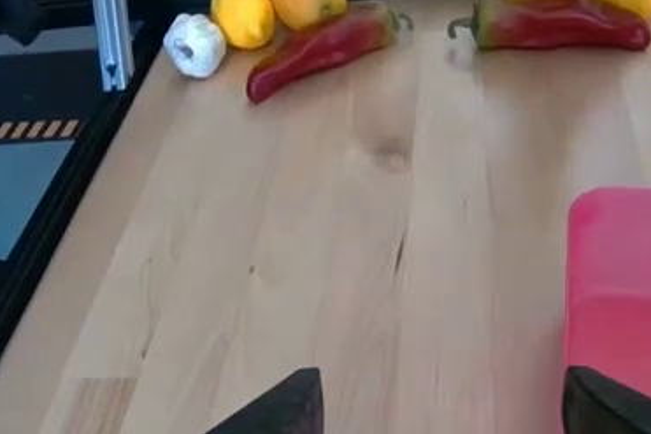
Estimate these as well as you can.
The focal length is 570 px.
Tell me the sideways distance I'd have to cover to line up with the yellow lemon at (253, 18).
Best guess: 11.7 centimeters to the left.
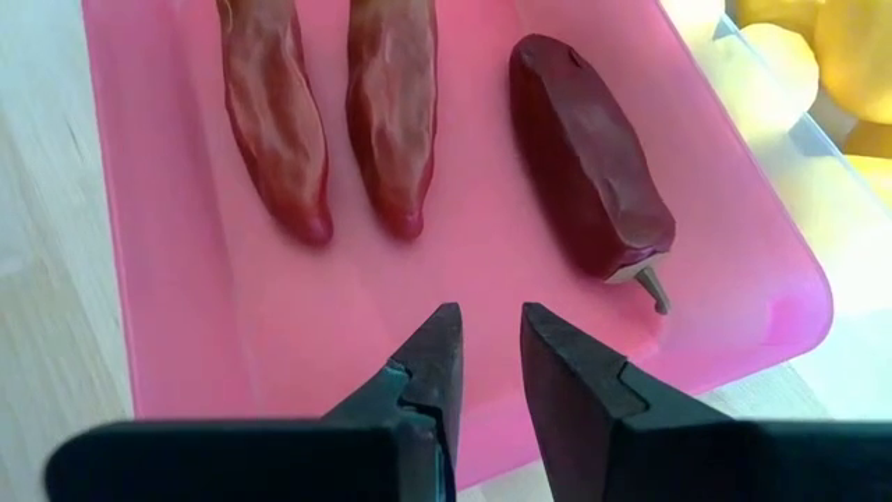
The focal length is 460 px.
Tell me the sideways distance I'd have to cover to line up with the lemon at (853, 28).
Best guess: 15.0 centimeters to the right.
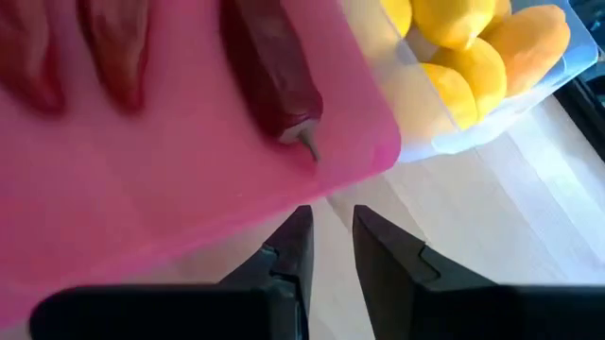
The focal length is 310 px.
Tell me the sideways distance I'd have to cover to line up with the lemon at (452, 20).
Best guess: 8.4 centimeters to the right.
